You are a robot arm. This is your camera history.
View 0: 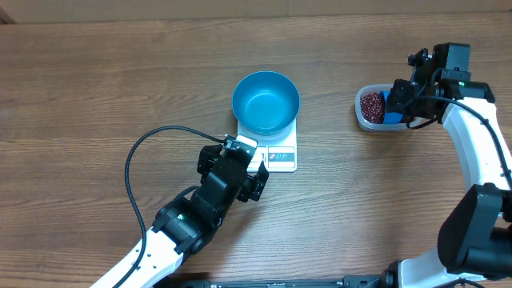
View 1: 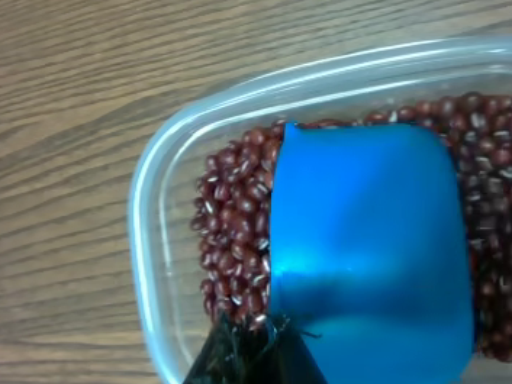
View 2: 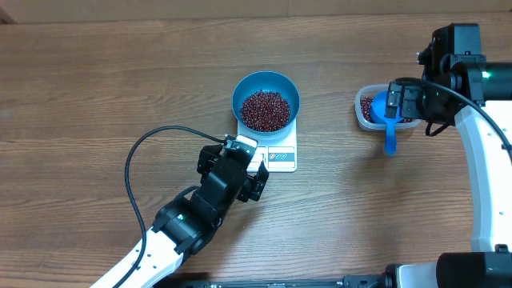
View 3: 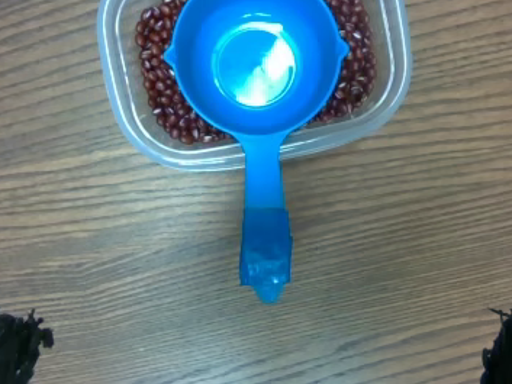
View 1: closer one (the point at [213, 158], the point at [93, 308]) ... the point at [213, 158]
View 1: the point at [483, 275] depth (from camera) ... 161 millimetres
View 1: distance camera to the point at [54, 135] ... 258 millimetres
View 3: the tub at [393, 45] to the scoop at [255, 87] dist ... 81 millimetres
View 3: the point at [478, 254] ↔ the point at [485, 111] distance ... 99 millimetres
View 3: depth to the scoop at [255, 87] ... 274 millimetres
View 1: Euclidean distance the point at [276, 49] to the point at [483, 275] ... 133 millimetres
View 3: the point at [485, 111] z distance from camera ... 315 millimetres
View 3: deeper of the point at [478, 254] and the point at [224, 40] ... the point at [478, 254]
